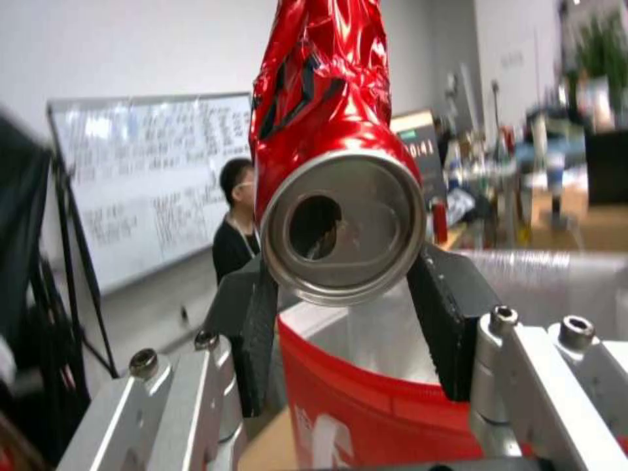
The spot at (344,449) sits 23.9 cm from the camera.
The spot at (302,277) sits 11.4 cm from the camera.
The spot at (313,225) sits 10.7 cm from the camera.
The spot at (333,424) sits 24.2 cm from the camera.
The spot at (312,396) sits 26.4 cm from the camera.
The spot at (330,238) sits 10.9 cm from the camera.
